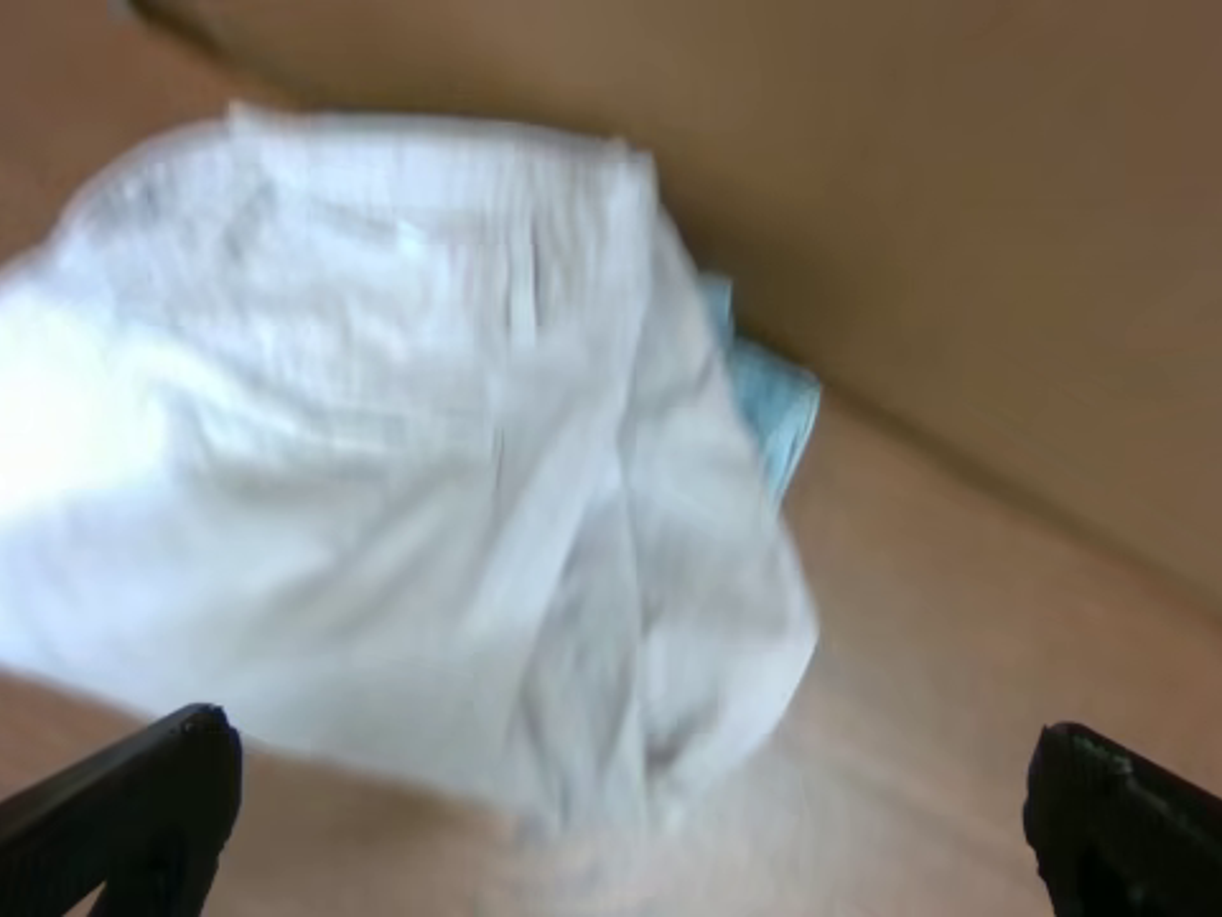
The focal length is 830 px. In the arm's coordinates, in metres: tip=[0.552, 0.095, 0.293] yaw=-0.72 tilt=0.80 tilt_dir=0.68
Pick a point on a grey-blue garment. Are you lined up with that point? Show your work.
Grey-blue garment: at (775, 385)
Spot straight below the gripper: (536, 745)
Gap right in the image ≈ 0.102 m
Gap up in the image ≈ 0.154 m
Image right, in the arm's axes = (cos(yaw), sin(yaw)) = (cos(-0.72), sin(-0.72)) = (0.752, -0.659)
Image up, in the arm's axes = (-sin(yaw), cos(yaw)) = (0.659, 0.752)
Move = gap right · image right + gap up · image up = 0.102 · (0.752, -0.659) + 0.154 · (0.659, 0.752) = (0.178, 0.049) m
New position = tip + move = (0.552, 0.095) + (0.178, 0.049) = (0.730, 0.144) m
Distance to move = √(0.178² + 0.049²) = 0.185 m
Lined up (within 0.02 m)? 0.185 ≥ 0.02, so no
